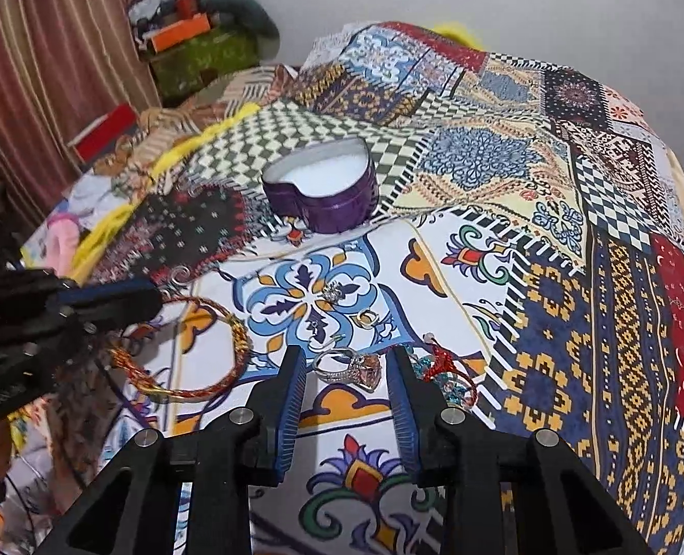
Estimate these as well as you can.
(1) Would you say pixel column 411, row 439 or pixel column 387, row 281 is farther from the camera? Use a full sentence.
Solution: Between pixel column 411, row 439 and pixel column 387, row 281, the object deeper in the scene is pixel column 387, row 281.
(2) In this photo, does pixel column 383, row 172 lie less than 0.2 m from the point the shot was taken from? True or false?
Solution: false
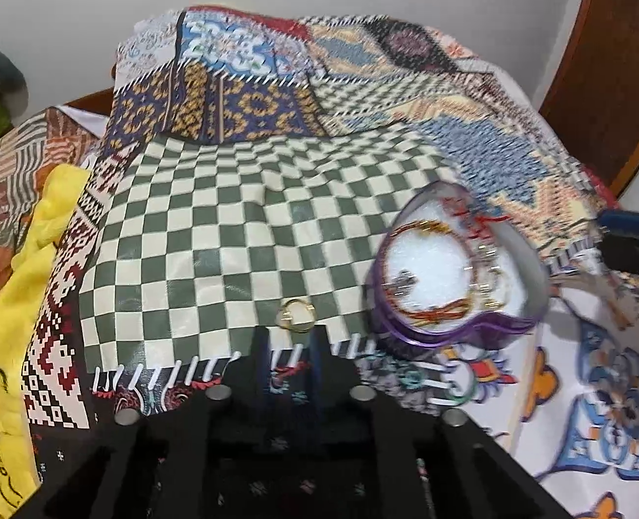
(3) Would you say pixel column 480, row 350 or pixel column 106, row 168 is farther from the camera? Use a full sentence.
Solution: Between pixel column 480, row 350 and pixel column 106, row 168, the object deeper in the scene is pixel column 106, row 168.
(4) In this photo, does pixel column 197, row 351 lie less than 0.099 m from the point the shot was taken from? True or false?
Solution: false
